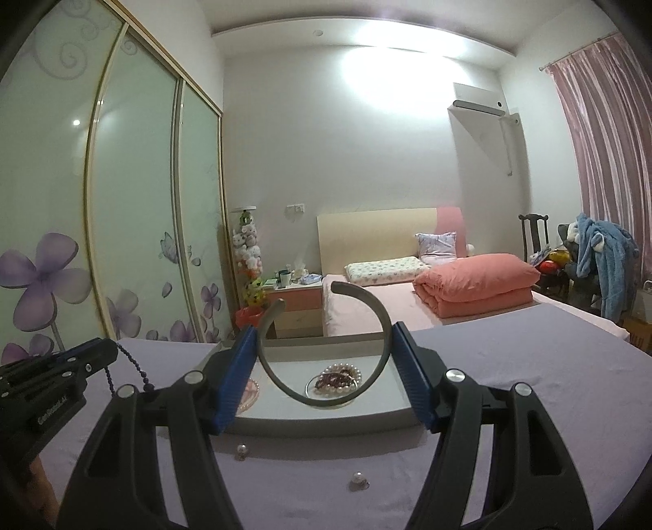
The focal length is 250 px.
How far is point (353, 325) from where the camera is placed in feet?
4.083

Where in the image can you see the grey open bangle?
[322, 346]

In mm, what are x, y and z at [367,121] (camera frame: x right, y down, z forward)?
(417, -1420, 2144)

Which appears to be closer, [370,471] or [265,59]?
[370,471]

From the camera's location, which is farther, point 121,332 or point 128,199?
point 128,199

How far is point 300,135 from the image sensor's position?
7.104 feet

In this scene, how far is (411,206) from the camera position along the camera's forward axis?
2267mm

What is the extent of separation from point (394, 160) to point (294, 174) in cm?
97.2

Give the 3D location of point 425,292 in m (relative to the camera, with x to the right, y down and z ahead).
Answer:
(0.617, 0.163, 1.458)

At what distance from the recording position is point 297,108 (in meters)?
2.118

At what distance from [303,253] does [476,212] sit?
1861 mm

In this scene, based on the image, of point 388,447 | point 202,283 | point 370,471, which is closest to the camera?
point 370,471

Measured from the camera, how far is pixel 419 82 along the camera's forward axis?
2.056 meters

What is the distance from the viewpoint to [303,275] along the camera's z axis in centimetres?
220.1

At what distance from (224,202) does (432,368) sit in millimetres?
2455

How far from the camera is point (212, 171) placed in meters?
1.961

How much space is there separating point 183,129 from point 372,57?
2.110 m

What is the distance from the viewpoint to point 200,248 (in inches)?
67.92
